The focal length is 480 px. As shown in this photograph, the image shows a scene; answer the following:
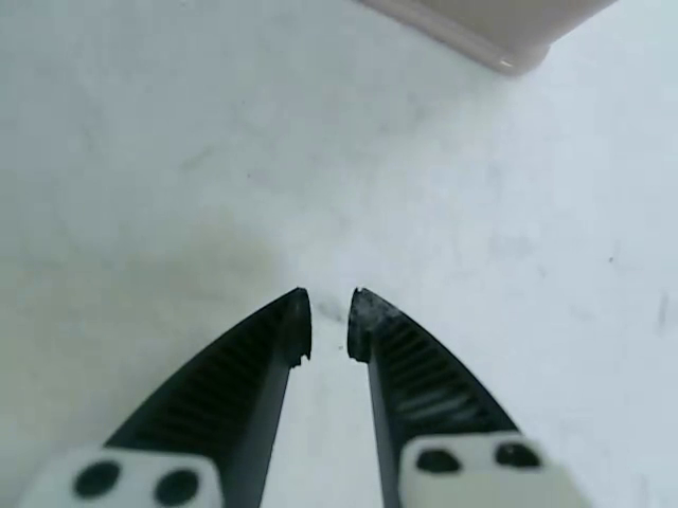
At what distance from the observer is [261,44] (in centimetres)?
18.7

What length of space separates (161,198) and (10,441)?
0.285ft

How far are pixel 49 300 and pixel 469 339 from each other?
149 millimetres

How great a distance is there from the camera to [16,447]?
141mm

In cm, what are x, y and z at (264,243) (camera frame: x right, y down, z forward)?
(-3.1, -0.4, 17.4)

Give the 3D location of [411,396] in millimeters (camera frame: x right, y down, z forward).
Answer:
(13, 29, 98)

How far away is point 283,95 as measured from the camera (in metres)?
0.19

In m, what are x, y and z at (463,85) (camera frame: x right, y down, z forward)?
(0.050, -0.074, 0.211)

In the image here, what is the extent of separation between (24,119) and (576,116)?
22.6 cm

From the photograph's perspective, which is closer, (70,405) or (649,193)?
(70,405)

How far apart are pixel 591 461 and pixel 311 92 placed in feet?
0.62

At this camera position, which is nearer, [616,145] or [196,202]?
[196,202]

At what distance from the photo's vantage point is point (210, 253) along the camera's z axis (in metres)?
0.17

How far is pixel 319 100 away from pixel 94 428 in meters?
0.14

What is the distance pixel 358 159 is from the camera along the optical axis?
19.0 centimetres

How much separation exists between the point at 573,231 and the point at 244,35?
16.2 cm

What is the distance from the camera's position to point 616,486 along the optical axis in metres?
0.20

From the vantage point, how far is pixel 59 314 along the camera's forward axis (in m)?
0.15

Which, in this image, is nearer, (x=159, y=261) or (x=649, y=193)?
(x=159, y=261)

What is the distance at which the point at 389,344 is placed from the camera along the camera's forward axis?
114 mm

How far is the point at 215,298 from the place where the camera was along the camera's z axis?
0.543 ft
